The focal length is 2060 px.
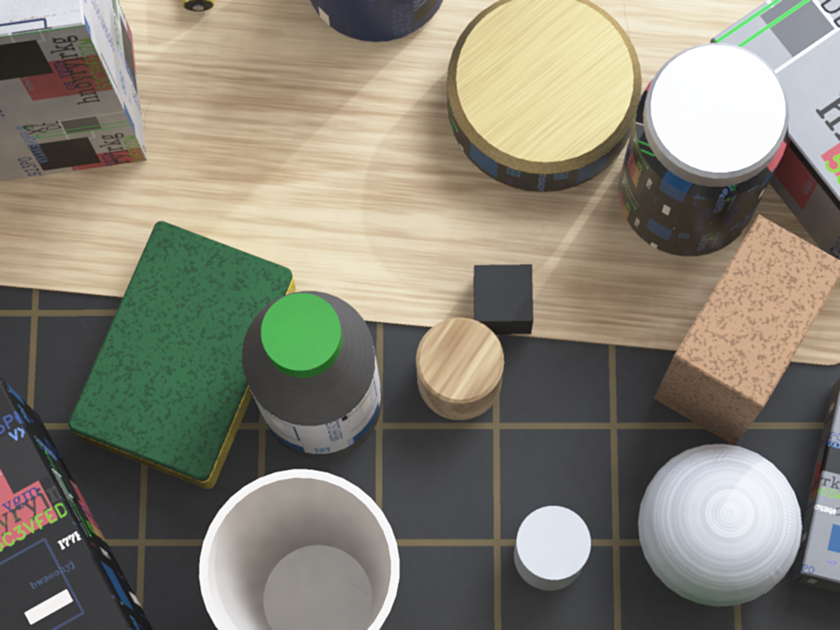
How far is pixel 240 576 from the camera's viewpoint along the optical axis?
2.718ft

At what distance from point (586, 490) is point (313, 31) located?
9.57 inches

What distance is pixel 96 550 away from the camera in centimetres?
82.0

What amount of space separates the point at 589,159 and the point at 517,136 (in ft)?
0.11

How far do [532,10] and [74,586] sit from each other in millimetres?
320

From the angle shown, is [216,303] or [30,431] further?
[216,303]

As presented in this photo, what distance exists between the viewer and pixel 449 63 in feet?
2.96

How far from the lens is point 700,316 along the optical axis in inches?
32.19

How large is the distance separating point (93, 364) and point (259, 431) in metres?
0.08

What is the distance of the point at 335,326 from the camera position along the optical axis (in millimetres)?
775

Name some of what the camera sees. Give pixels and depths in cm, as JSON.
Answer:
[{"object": "ball", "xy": [719, 525], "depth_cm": 81.8}, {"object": "can", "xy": [543, 92], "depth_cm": 89.4}]

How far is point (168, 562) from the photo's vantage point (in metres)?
0.88

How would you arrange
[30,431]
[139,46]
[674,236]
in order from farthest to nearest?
[139,46], [674,236], [30,431]

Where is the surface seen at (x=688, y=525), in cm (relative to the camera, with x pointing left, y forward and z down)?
(-10.7, 82.2, 8.4)

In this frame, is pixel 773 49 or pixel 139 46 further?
pixel 139 46

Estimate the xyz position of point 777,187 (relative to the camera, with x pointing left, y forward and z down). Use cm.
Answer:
(-15.8, 91.2, -5.6)

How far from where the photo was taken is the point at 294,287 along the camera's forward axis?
0.90 m

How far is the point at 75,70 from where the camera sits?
80.9 centimetres
